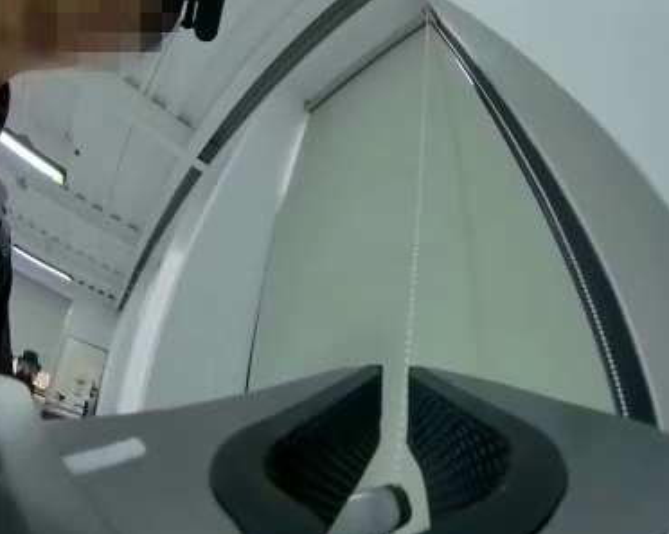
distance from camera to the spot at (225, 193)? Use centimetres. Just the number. 80.9
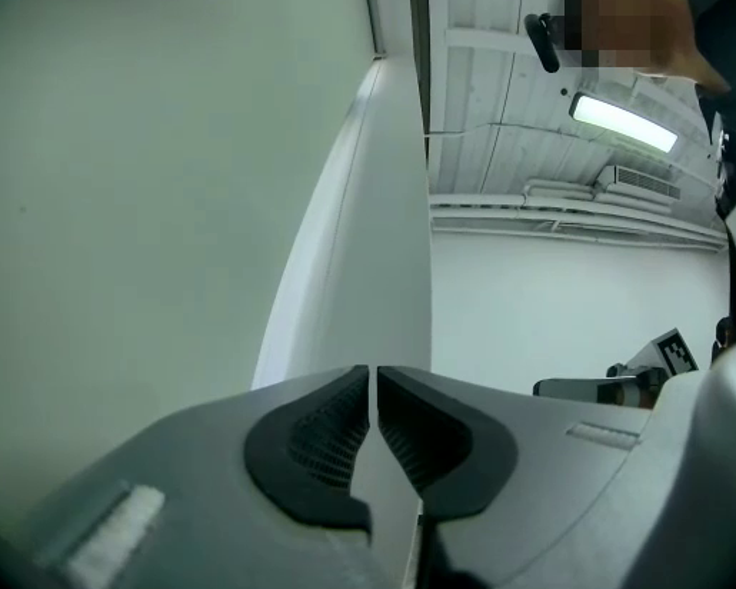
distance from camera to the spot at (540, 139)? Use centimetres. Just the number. 115.1
